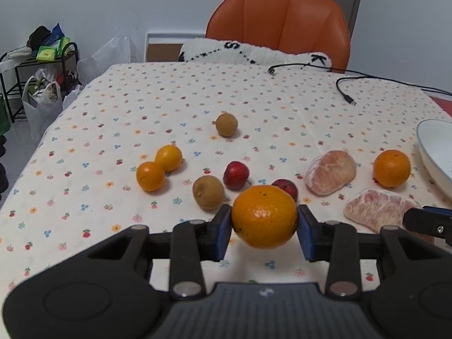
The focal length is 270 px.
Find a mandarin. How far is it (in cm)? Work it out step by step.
Position in the image: (263, 217)
Endpoints: (231, 217), (297, 217)
Size in the image = 297 - 231 = 66 px
Actual size ~ 3.4 cm
Depth = focal length * actual size / size in the image = 270 * 3.4 / 66 = 13.9 cm
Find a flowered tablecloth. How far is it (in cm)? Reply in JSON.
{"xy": [160, 94], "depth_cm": 36.0}
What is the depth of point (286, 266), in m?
0.179
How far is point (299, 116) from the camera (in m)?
0.366
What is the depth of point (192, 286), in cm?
6.2
